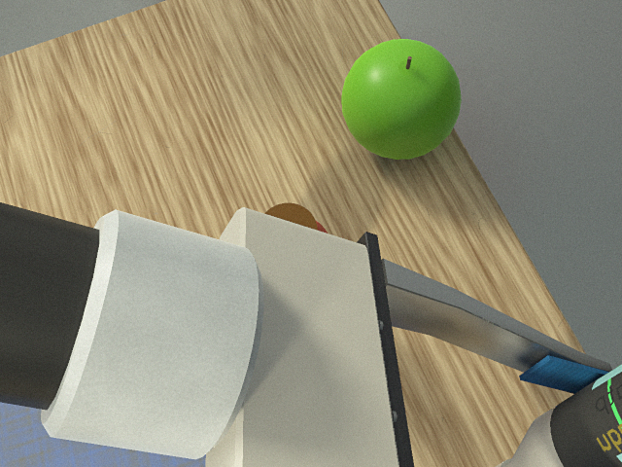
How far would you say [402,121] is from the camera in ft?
1.383

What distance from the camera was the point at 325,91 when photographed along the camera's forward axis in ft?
1.645

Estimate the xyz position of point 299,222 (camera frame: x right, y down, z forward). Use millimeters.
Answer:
(-6, -6, 342)

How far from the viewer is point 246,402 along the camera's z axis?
0.186 meters

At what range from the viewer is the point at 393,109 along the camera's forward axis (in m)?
0.420

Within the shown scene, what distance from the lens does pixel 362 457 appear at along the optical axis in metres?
0.193

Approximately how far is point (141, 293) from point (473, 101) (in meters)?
1.188

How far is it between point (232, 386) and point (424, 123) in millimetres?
285

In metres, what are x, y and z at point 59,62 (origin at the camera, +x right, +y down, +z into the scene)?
(-0.191, -0.130, 0.512)

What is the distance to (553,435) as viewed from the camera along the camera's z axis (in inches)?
10.88

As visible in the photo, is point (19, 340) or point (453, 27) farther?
point (453, 27)

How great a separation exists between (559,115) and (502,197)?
8.25 inches

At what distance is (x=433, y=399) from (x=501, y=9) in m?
1.127

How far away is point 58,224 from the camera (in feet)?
0.597

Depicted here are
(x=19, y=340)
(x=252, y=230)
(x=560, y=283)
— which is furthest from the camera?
(x=560, y=283)

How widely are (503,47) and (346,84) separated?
0.981m

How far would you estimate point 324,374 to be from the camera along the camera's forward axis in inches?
8.10

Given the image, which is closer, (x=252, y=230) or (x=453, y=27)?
(x=252, y=230)

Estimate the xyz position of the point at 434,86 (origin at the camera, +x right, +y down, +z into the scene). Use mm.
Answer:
(77, -92, 421)

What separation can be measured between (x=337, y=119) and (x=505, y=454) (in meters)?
0.253

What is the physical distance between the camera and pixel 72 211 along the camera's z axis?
46.7 centimetres

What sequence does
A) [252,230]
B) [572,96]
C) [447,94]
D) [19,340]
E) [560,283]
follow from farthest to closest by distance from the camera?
[572,96], [560,283], [447,94], [252,230], [19,340]

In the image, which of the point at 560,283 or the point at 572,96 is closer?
the point at 560,283
